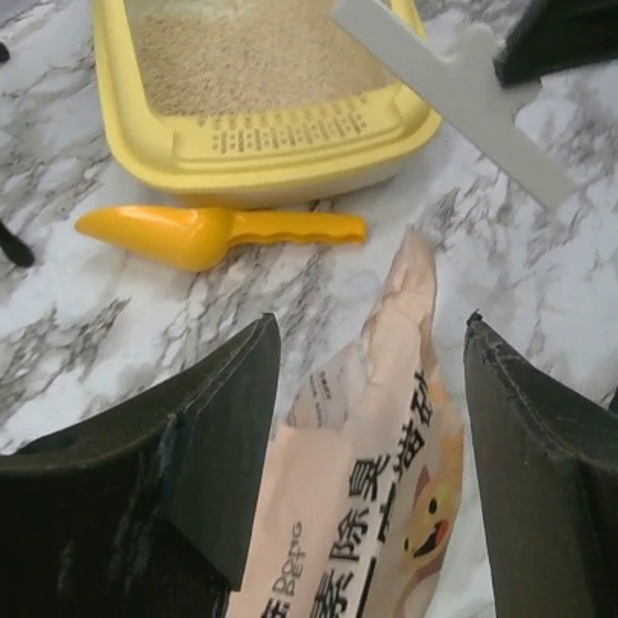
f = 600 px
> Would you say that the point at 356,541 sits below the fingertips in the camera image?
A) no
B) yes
B)
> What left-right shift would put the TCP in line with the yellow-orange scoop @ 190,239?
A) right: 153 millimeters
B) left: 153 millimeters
B)
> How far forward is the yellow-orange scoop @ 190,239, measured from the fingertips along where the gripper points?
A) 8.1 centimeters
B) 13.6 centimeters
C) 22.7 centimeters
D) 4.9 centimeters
C)
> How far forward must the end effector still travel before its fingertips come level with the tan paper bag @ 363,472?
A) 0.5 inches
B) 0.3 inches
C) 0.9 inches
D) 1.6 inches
C)
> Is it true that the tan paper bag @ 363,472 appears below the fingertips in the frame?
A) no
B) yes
B)
